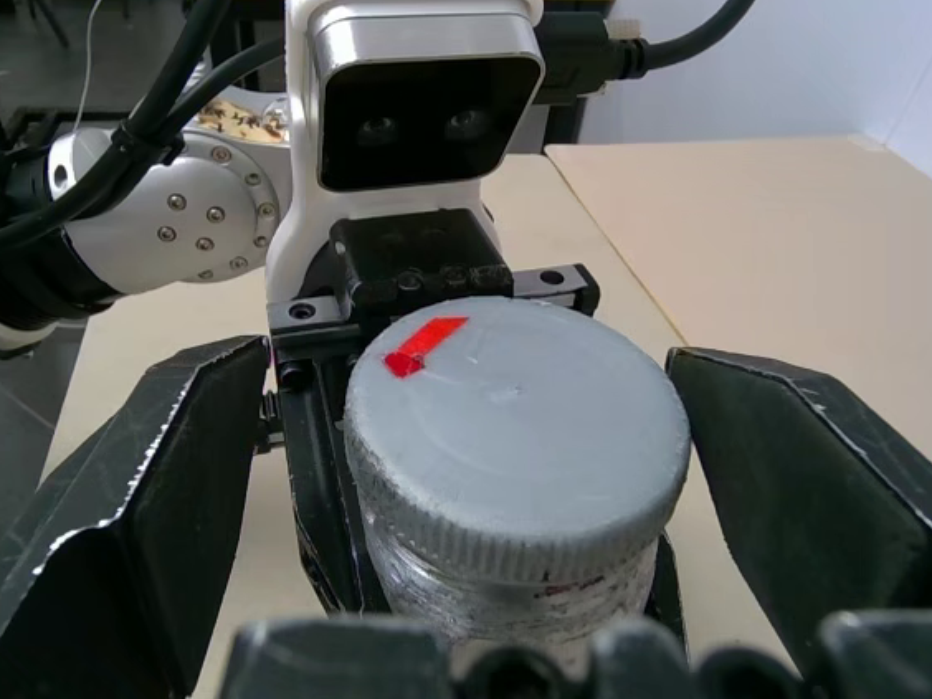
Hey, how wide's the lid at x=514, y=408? 43mm
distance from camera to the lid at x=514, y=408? 85mm
